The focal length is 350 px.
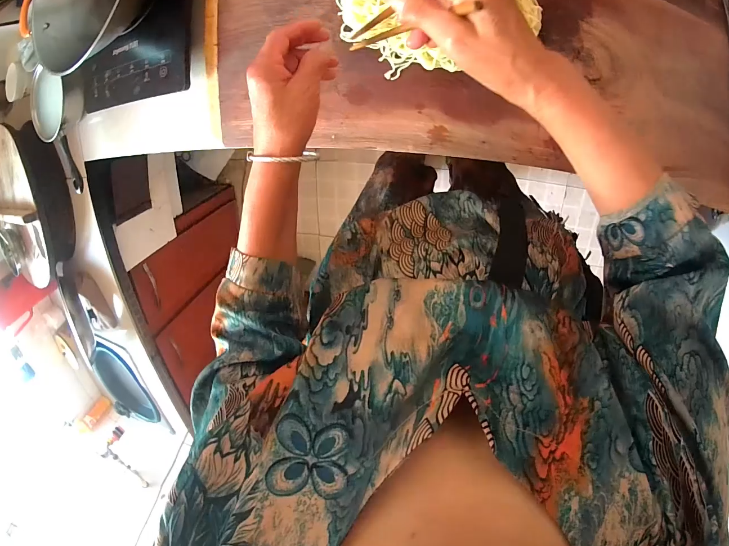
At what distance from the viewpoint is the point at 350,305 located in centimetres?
25.5

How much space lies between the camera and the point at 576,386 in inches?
6.68

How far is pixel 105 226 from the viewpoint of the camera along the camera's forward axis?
69.4 centimetres

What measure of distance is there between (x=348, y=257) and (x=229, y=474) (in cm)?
25.1

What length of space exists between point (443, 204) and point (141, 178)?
859 millimetres

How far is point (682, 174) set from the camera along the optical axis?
0.973 ft

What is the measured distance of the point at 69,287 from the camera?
0.732 metres

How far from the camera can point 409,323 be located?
0.760ft

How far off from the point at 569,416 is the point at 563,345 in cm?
5.5

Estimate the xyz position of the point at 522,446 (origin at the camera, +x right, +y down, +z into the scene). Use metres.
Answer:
(0.080, 0.091, 0.148)

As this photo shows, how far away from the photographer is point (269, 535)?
13.3 cm

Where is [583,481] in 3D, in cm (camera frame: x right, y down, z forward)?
(10.8, 10.8, 12.4)

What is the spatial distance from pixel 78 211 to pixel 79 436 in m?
0.984

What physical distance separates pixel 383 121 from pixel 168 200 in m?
0.853

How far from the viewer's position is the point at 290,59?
26.2cm

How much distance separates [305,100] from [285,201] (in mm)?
87

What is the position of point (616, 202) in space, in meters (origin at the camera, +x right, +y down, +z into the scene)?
(0.173, -0.046, 0.187)

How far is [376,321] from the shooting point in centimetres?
24.4
